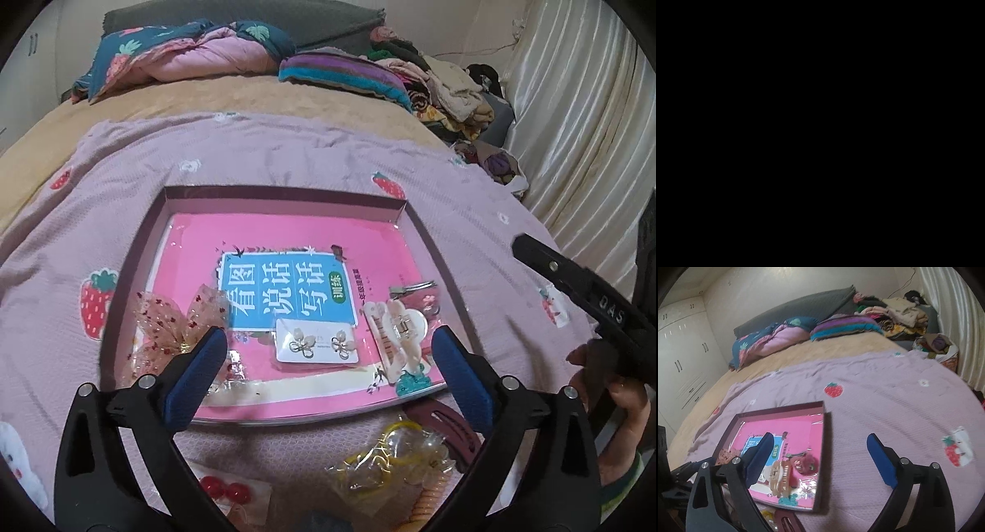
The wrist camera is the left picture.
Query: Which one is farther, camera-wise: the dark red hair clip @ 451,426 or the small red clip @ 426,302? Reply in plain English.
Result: Comparing how far the dark red hair clip @ 451,426 and the small red clip @ 426,302 are from the camera, the farther is the small red clip.
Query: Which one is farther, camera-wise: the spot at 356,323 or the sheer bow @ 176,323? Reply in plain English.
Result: Comparing how far the spot at 356,323 and the sheer bow @ 176,323 are from the camera, the farther is the spot at 356,323.
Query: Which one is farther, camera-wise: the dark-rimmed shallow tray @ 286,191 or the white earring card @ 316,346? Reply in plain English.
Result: Comparing how far the dark-rimmed shallow tray @ 286,191 and the white earring card @ 316,346 are from the camera, the farther is the dark-rimmed shallow tray.
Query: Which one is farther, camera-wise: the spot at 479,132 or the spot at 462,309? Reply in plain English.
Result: Comparing how far the spot at 479,132 and the spot at 462,309 are from the camera, the farther is the spot at 479,132.
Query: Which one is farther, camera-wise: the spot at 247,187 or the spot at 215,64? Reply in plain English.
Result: Comparing how far the spot at 247,187 and the spot at 215,64 are from the camera, the farther is the spot at 215,64.
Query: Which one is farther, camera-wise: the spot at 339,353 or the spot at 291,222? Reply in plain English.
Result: Comparing how far the spot at 339,353 and the spot at 291,222 are from the camera, the farther is the spot at 291,222.
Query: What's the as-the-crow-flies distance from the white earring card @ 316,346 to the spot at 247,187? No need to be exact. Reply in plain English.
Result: The straight-line distance between the white earring card @ 316,346 and the spot at 247,187 is 0.18 m.
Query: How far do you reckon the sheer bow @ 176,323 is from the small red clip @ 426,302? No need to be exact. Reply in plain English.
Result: Straight-line distance, the sheer bow @ 176,323 to the small red clip @ 426,302: 0.21 m.
